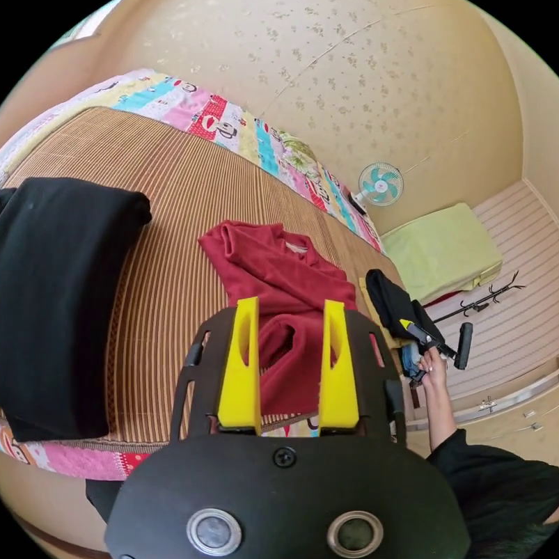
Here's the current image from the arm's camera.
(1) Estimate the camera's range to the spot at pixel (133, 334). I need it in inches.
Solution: 8.8 inches.
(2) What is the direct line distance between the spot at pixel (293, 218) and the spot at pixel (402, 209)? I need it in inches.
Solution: 74.5 inches.
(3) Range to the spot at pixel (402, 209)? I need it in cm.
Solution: 189.2 centimeters.
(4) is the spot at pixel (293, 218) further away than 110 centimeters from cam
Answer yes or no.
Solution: No.
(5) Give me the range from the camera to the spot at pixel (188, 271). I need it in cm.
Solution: 32.9 centimeters.
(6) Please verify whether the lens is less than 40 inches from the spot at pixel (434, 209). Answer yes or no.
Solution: No.
